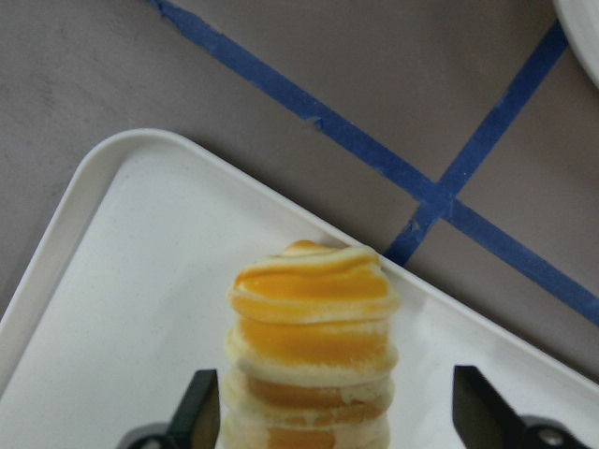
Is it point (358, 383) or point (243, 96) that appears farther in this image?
point (243, 96)

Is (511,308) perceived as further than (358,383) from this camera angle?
Yes

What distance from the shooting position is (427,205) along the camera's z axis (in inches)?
7.12

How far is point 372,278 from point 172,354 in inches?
3.88

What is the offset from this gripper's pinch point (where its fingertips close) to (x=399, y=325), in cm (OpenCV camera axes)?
(3.0, -1.4, 2.6)

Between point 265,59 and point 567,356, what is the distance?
179 millimetres

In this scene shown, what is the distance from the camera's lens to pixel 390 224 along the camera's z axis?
18.3 cm

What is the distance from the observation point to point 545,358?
0.178 metres

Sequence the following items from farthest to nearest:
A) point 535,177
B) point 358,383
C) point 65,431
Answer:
point 65,431 > point 535,177 > point 358,383

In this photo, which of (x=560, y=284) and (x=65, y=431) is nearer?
(x=560, y=284)

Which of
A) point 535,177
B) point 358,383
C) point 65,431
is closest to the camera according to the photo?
point 358,383

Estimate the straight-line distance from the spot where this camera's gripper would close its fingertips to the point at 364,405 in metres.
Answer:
0.015

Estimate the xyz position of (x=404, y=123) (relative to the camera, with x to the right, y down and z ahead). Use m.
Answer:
(0.042, -0.041, 0.177)

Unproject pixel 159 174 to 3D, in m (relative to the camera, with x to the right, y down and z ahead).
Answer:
(-0.060, -0.021, 0.184)

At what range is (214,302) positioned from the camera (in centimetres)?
19.0

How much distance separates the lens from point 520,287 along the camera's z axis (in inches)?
7.22

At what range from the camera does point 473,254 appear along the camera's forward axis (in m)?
0.183

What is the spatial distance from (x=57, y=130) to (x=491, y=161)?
7.18 inches

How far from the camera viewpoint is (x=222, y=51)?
0.177 meters

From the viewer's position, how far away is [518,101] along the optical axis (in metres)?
0.173

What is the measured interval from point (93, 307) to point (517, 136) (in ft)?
0.639

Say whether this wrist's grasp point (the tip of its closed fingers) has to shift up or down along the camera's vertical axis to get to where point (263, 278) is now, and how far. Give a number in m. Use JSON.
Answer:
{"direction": "up", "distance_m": 0.038}

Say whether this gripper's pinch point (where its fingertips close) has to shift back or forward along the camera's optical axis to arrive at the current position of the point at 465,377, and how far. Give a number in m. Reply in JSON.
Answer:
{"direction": "back", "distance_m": 0.022}

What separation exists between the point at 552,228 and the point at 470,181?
3.9 cm

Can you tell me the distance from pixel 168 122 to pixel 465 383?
0.489 ft

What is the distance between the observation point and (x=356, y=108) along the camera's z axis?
0.177 meters

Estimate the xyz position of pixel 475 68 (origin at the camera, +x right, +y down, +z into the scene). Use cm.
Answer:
(6.9, -6.2, 17.2)
